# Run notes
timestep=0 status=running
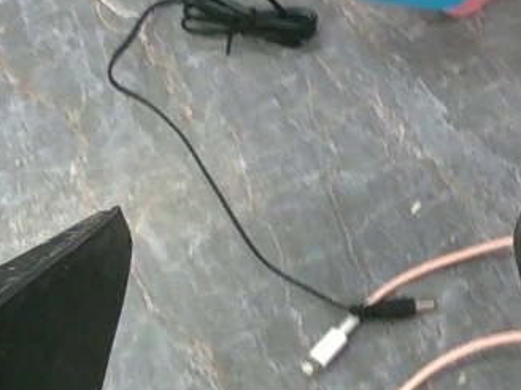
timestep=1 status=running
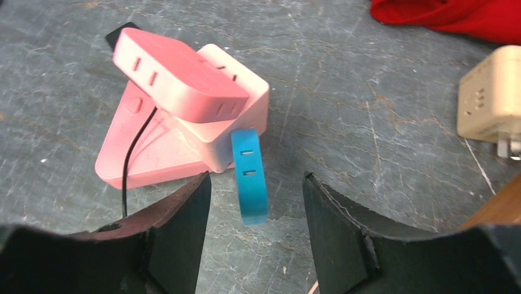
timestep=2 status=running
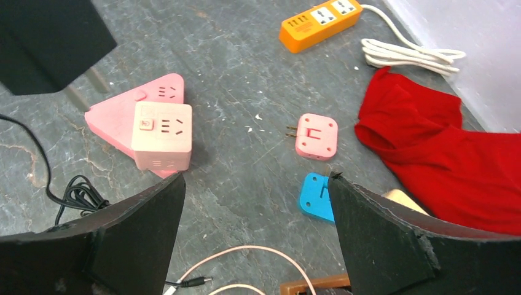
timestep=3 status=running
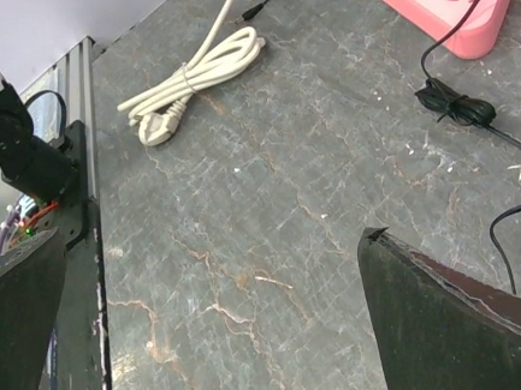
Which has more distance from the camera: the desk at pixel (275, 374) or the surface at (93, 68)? The surface at (93, 68)
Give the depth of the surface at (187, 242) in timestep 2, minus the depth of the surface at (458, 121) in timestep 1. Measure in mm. 89 millimeters
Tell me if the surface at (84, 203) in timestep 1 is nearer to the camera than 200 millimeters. No
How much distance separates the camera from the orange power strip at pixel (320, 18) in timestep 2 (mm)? 454 millimeters
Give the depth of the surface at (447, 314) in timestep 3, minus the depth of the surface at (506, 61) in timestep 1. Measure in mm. -95 millimeters
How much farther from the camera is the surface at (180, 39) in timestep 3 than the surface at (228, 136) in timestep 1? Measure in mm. 453 millimeters
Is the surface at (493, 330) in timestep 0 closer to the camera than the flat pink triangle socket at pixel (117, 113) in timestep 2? Yes
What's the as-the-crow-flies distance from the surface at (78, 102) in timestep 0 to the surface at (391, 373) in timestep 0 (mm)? 178 millimeters
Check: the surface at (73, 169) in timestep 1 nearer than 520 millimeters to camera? Yes
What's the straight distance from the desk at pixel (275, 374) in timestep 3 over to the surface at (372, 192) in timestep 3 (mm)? 138 millimeters
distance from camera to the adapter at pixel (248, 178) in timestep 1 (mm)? 151 millimeters
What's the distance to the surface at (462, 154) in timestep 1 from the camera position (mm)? 230 millimeters
